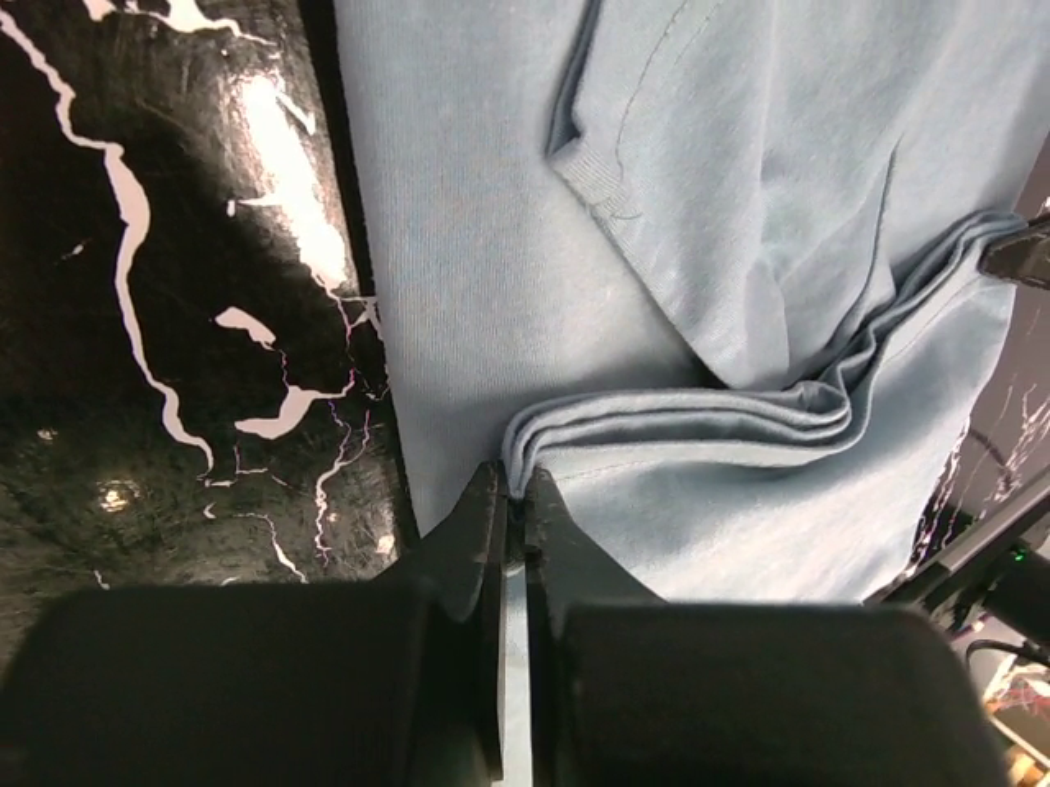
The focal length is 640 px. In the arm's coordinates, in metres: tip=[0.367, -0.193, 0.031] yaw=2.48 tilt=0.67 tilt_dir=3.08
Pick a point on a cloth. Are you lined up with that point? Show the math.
Cloth: pixel (625, 197)
Where the gripper would land if lowered straight down: (483, 448)
Gap right in the picture ≈ 0.028 m
Gap up in the picture ≈ 0.062 m
Picture right, in the arm's axes = (cos(yaw), sin(yaw)) = (cos(2.48), sin(2.48)) = (-0.789, 0.614)
Picture up, in the arm's axes = (-sin(yaw), cos(yaw)) = (-0.614, -0.789)
Move = gap right × picture right + gap up × picture up = 0.028 × (-0.789, 0.614) + 0.062 × (-0.614, -0.789) = (-0.060, -0.032) m
Goal = tip + move = (0.367, -0.193) + (-0.060, -0.032) = (0.307, -0.225) m
Distance to move = √((-0.060)² + (-0.032)²) = 0.068 m
Lined up (within 0.02 m)? 0.068 ≥ 0.02, so no
